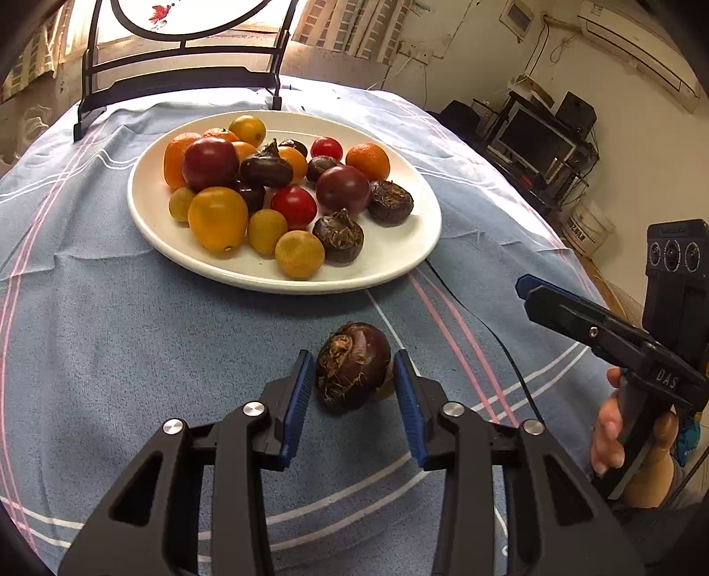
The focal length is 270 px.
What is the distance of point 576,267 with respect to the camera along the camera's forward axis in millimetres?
346

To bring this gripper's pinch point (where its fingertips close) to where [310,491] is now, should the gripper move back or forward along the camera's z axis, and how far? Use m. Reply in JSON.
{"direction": "back", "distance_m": 0.034}

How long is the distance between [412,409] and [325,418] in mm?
57

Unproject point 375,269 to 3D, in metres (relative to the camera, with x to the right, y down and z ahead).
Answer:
(0.016, -0.015, 0.181)

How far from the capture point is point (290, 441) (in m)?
0.069

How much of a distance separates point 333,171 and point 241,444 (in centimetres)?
18.1

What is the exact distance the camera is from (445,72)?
104.5 cm

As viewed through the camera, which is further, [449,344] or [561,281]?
[561,281]

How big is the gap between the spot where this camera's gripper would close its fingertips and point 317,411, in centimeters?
3.0

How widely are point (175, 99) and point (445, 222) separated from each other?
483mm

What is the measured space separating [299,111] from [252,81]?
0.369 ft

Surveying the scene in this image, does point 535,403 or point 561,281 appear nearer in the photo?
point 535,403

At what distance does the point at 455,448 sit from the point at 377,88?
1382mm

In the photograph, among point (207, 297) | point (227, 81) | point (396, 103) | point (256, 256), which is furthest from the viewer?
point (396, 103)

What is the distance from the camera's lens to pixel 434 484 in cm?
11.1

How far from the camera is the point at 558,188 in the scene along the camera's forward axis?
1.036 metres

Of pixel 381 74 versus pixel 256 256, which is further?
pixel 381 74

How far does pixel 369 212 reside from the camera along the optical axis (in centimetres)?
22.6

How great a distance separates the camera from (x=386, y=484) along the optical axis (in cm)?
10.8

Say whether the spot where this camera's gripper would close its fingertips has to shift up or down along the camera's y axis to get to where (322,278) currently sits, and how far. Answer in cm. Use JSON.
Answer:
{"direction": "up", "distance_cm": 4.3}

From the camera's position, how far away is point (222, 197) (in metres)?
0.138

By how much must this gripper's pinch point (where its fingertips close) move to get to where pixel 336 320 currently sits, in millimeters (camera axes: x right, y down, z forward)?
(-8, -18, 29)

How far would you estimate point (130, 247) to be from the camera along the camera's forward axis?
13.6 centimetres

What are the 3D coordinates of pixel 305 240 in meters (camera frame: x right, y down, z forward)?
(-0.025, -0.028, 0.149)

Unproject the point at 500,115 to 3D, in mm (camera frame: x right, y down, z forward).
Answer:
(893, -1053, 1201)

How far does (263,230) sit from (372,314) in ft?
0.278

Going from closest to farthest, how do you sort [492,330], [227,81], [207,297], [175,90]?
[207,297] < [492,330] < [175,90] < [227,81]
